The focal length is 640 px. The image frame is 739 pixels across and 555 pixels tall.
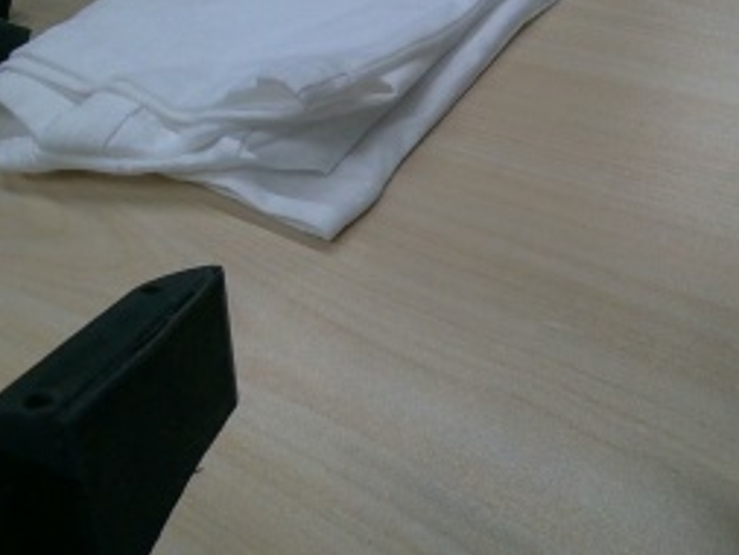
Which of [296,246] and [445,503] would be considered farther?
[296,246]

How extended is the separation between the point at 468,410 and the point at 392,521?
0.026 meters

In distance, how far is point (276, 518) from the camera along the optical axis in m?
0.126

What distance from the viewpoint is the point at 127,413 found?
71 millimetres

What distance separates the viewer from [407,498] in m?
0.122

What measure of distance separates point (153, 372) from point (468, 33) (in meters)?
0.178

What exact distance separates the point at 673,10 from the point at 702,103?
0.057 meters

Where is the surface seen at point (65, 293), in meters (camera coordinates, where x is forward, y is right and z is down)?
(0.180, -0.080, 0.004)

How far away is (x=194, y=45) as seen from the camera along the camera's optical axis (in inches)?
9.21

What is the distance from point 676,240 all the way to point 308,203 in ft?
0.315

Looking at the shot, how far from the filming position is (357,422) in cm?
13.5

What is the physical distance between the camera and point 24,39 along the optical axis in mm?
245

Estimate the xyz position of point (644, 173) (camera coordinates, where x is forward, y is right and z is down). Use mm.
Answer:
(164, 75, -28)

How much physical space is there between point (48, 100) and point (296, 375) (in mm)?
140

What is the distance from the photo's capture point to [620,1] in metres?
0.223

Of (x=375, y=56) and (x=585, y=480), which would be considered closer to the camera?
(x=585, y=480)

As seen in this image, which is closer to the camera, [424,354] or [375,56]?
[424,354]

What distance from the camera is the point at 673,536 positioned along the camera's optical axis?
106 millimetres

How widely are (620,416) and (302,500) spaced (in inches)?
2.54

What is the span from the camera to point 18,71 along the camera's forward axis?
22.7cm

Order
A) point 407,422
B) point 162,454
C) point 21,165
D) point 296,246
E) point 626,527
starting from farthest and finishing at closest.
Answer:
1. point 21,165
2. point 296,246
3. point 407,422
4. point 626,527
5. point 162,454

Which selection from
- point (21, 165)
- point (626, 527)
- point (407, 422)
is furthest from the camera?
point (21, 165)

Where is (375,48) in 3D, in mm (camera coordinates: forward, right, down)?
(191, 2, -70)
